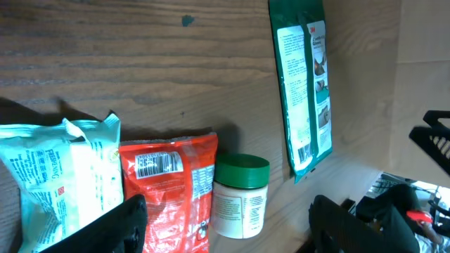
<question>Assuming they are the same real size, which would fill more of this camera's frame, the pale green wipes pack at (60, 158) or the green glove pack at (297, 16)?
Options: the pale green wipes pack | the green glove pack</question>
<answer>the pale green wipes pack</answer>
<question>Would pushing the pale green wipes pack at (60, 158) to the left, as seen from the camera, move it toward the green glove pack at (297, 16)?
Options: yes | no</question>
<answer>no</answer>
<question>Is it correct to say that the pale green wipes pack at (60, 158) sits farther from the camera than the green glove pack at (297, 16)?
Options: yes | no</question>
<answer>no</answer>
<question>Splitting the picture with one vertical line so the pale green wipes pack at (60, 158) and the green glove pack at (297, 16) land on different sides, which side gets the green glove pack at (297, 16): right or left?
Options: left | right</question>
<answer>right</answer>
